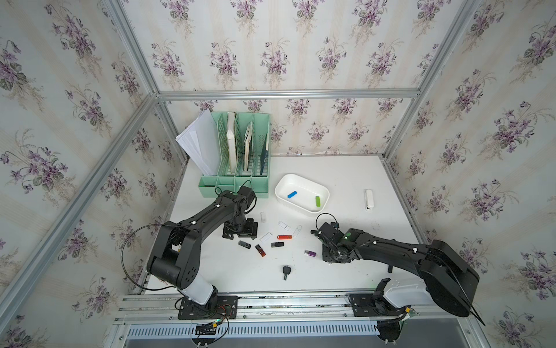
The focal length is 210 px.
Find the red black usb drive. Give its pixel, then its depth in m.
(259, 248), 0.877 m
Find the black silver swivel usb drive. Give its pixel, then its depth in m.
(247, 245), 0.887 m
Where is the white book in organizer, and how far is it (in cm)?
(230, 134), 94.7 cm
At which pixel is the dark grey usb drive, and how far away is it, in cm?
(276, 244), 89.7 cm
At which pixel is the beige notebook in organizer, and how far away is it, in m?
(247, 136), 1.023 m
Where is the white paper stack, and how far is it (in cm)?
(201, 139), 97.7 cm
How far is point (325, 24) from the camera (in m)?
0.802
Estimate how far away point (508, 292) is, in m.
0.629
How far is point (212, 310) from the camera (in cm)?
67.0
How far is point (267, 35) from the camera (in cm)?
82.2
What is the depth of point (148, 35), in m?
0.793
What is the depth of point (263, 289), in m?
0.787
